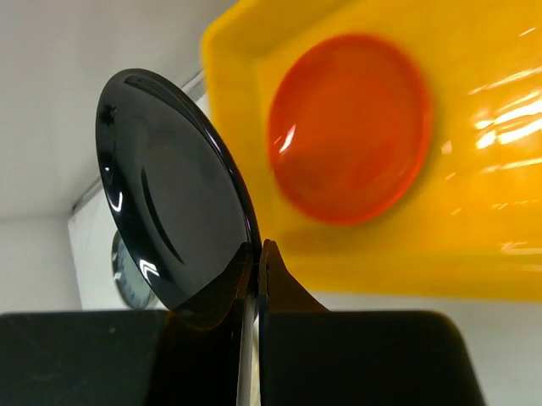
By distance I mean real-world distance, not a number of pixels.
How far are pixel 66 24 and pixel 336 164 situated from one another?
275 millimetres

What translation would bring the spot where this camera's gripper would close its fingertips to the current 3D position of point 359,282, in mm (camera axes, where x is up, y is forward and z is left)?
(-32, 76, -64)

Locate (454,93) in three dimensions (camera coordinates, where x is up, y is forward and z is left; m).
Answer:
(0.077, 0.229, -0.125)

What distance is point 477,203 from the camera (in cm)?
22.3

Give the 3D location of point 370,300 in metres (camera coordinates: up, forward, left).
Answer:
(-0.082, 0.285, -0.084)

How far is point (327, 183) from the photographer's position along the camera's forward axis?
293mm

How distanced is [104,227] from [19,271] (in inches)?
11.84

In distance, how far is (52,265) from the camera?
0.83m

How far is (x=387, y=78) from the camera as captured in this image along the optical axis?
249 millimetres

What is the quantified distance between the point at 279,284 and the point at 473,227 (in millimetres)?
189

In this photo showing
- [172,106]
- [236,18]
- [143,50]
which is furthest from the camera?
[143,50]

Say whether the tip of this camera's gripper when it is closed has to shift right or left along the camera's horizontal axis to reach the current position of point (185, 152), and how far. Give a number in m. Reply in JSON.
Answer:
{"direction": "left", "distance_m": 0.036}

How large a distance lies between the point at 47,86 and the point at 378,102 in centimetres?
36.0

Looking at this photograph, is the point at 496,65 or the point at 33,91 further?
the point at 33,91

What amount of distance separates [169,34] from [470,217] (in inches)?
13.03

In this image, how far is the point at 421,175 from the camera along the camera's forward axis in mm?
246

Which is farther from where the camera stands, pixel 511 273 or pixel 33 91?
pixel 33 91

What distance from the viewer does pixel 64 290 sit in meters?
0.83

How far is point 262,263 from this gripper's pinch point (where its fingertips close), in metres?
0.04

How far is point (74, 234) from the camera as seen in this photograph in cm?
82.0

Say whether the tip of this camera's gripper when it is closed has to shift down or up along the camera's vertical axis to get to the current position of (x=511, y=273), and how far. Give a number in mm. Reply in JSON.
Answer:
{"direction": "down", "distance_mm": 21}

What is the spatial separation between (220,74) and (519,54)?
0.763 ft

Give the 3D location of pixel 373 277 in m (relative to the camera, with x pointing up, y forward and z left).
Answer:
(-0.047, 0.222, -0.067)

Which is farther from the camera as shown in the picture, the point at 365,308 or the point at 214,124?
the point at 214,124

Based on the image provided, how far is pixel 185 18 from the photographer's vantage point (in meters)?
0.33

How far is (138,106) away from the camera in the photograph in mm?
166

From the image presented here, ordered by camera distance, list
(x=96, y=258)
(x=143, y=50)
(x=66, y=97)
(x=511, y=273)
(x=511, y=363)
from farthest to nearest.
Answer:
(x=96, y=258) → (x=66, y=97) → (x=143, y=50) → (x=511, y=363) → (x=511, y=273)
